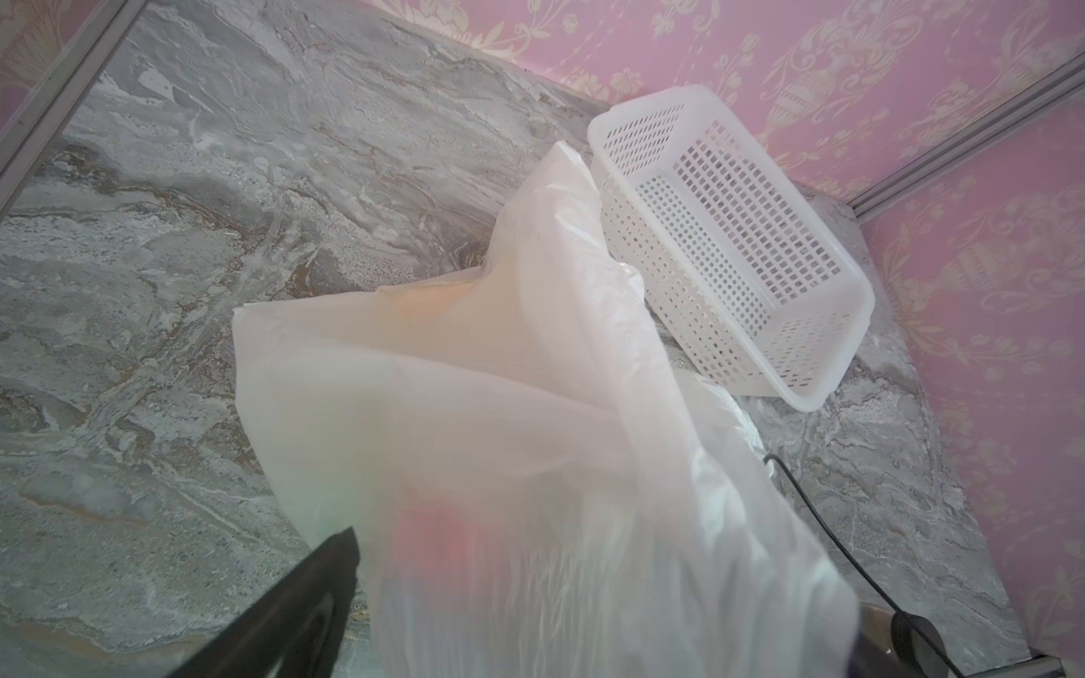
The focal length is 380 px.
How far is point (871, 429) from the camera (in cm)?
54.8
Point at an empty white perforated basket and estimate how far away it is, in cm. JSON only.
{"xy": [734, 246], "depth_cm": 55.6}
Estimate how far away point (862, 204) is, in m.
0.803
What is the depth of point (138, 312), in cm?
28.0
